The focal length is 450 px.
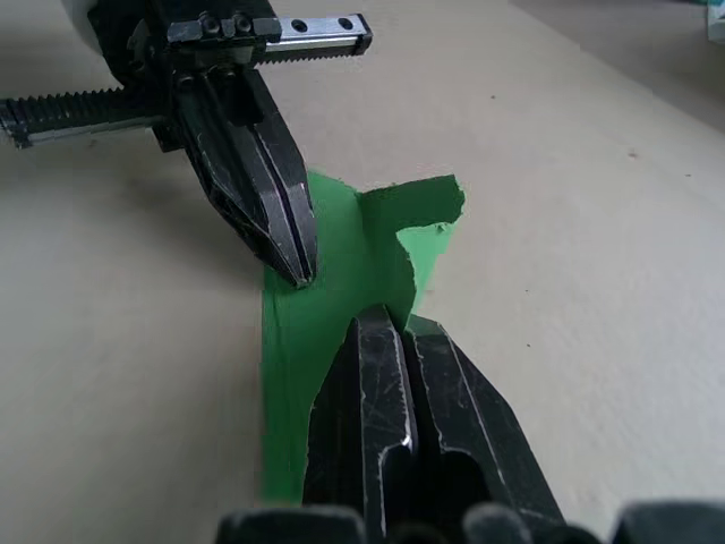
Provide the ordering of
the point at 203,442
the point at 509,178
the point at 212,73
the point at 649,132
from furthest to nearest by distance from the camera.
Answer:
the point at 649,132, the point at 509,178, the point at 212,73, the point at 203,442

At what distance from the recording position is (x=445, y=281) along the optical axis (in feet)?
0.51

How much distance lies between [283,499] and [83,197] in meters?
0.14

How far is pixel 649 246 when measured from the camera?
17.5 cm

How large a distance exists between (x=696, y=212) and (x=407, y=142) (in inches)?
5.10

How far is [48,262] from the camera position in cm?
14.9

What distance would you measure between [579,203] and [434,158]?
6.6 centimetres

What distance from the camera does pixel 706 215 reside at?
0.19 metres

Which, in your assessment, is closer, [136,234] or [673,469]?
[673,469]

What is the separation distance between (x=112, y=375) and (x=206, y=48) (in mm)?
100

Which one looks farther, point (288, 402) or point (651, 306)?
point (651, 306)

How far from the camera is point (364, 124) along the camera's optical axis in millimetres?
216

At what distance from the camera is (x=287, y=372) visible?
128mm

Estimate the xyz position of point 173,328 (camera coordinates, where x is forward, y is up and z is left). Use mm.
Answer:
(136, -18, 58)

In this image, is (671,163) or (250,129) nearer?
(250,129)

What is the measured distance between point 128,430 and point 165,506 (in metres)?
0.02

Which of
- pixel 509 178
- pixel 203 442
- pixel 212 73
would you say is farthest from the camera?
pixel 509 178

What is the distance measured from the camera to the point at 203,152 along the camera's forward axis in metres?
0.14

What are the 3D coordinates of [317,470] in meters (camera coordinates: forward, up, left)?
(0.059, -0.027, 0.006)

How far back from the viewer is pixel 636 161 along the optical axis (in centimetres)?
21.3

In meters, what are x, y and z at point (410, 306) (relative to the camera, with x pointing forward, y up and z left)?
(0.090, -0.008, -0.010)

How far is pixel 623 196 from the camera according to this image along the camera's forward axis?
19.5 cm

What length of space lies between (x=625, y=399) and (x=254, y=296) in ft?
0.39
